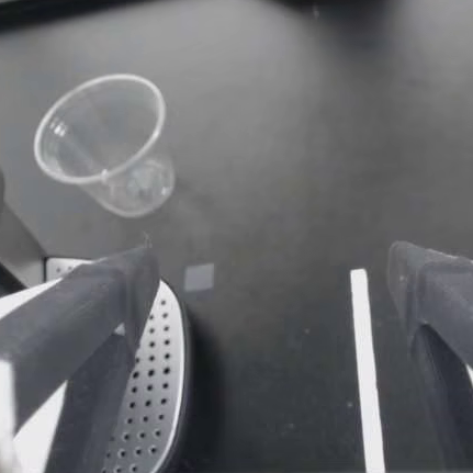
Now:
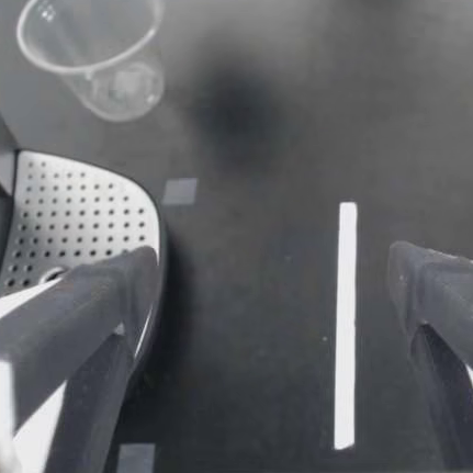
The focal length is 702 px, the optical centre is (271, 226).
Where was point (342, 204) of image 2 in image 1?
[352, 272]
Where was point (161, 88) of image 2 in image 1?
[173, 179]
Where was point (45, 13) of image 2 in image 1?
[58, 129]
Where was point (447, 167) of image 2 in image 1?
[447, 224]
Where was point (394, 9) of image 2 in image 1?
[381, 78]
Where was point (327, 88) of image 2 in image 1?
[326, 162]
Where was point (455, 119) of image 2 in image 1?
[450, 176]
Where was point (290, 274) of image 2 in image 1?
[310, 346]
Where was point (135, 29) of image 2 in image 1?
[142, 130]
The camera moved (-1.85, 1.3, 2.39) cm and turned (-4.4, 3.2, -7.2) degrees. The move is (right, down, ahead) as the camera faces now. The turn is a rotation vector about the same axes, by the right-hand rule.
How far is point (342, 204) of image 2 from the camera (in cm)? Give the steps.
Same point in image 1: (352, 272)
Lens distortion: small
Without the rotation = (352, 272) rotated by (4.4, -3.2, 7.2) degrees = (309, 225)
Shift in x = 309 - 342 = -33 px
Pixels from centre = 309 - 271 = 38 px
Depth = (focal length * move right - pixels from centre * move ahead) / shift = (702 * (-1.85) - 38 * 2.39) / (-33) = (-1298.7 - 90.82) / (-33) = -1389.52 / (-33) = 42.1 cm
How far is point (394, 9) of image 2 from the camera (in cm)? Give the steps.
Same point in image 1: (381, 78)
Lens distortion: small
Without the rotation = (381, 78) rotated by (4.4, -3.2, 7.2) degrees = (364, 35)
Shift in x = 364 - 394 = -30 px
Pixels from centre = 364 - 271 = 93 px
Depth = (focal length * move right - pixels from centre * move ahead) / shift = (702 * (-1.85) - 93 * 2.39) / (-30) = (-1298.7 - 222.27) / (-30) = -1520.97 / (-30) = 50.7 cm
